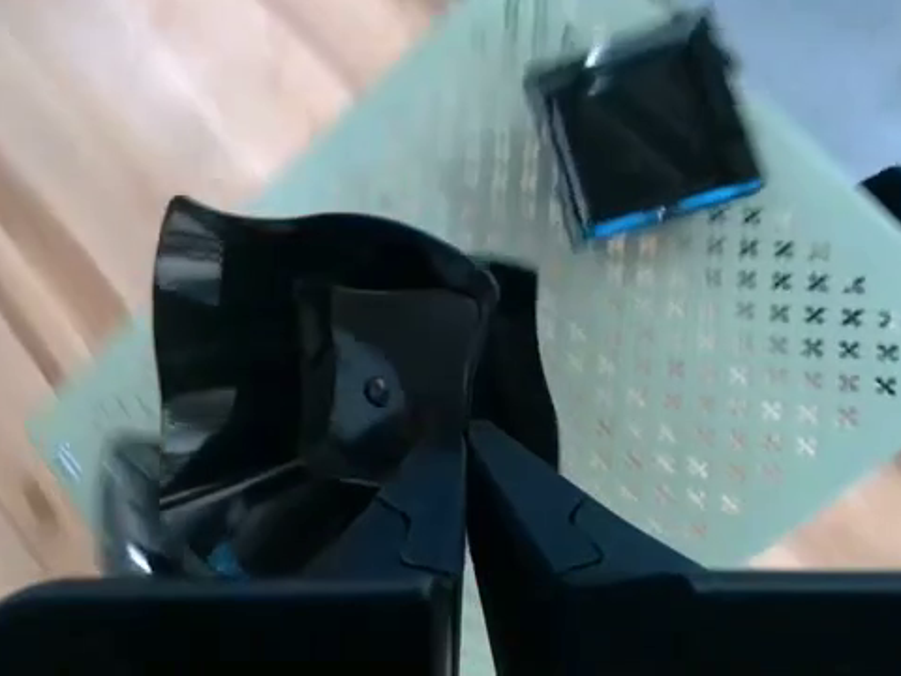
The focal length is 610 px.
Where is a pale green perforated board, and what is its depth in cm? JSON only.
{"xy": [751, 367], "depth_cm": 21.3}
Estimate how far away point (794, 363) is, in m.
0.21
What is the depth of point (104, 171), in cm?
45.2
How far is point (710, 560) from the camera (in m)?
0.21
